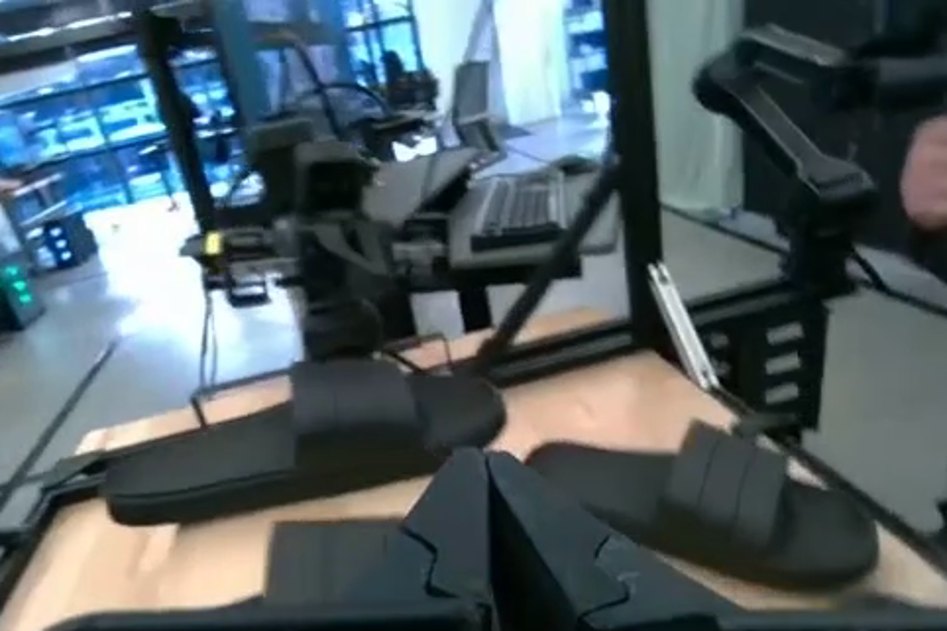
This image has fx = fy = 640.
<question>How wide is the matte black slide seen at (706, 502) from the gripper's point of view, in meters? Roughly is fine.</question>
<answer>0.10 m</answer>
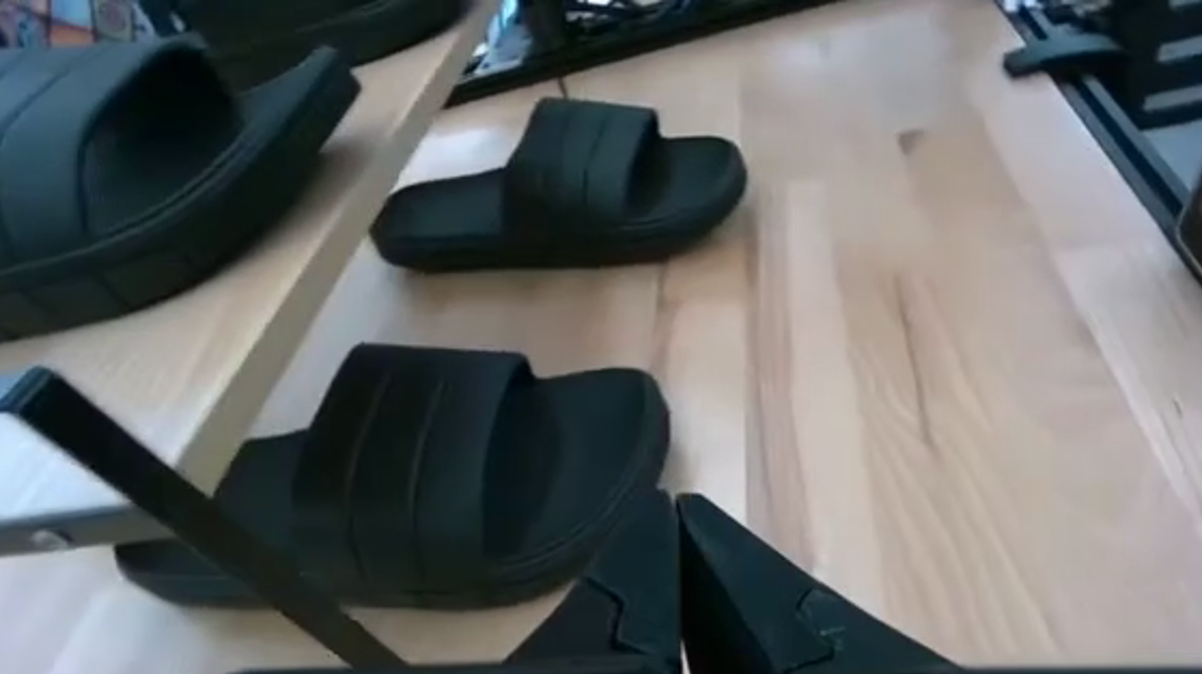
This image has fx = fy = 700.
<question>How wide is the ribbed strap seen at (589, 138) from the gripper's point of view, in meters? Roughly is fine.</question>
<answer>0.08 m</answer>
